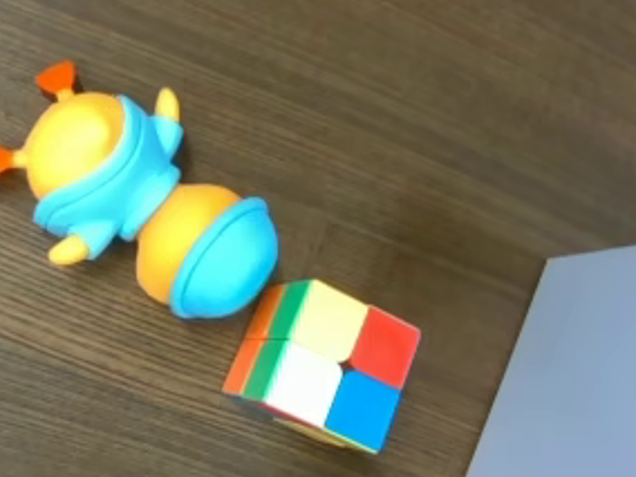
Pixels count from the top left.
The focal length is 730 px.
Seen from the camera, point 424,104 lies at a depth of 36.5 centimetres.
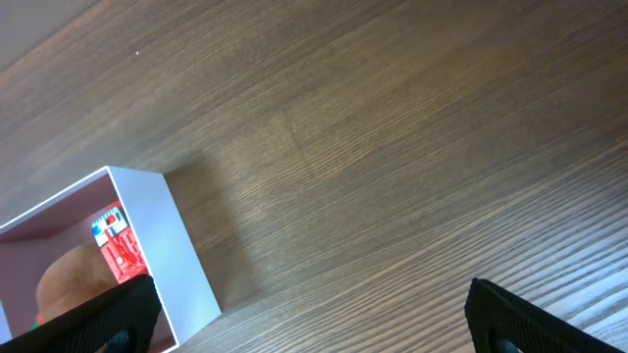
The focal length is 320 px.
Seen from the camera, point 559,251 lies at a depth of 32.5 centimetres.
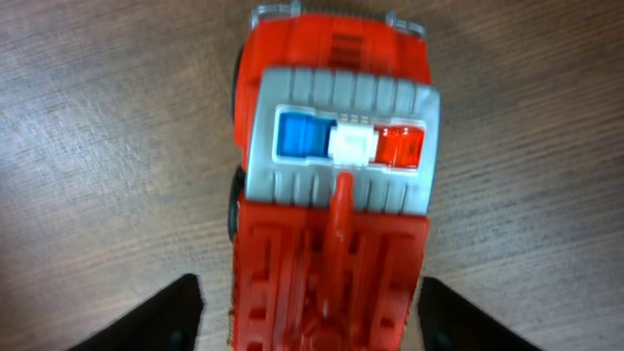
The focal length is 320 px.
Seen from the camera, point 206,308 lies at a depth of 15.6 centimetres.
